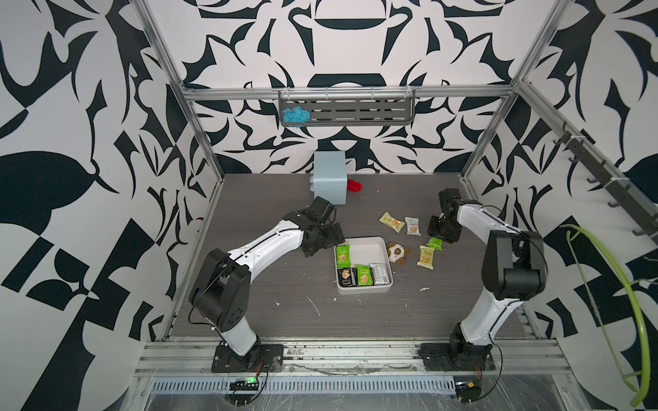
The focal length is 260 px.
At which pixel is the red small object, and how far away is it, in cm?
(353, 186), 117.5 cm
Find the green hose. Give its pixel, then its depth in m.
(624, 374), 0.550 m
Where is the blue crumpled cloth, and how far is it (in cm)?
(296, 116), 92.5 cm
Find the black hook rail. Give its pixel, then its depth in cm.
(601, 171), 60.2 cm
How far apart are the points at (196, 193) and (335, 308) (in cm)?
73.6
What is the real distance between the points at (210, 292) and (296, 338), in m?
0.436
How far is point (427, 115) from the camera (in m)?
1.033
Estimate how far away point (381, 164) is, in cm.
123.4
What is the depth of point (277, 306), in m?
0.852
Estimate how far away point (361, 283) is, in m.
0.865
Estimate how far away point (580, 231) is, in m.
0.682
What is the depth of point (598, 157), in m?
0.641
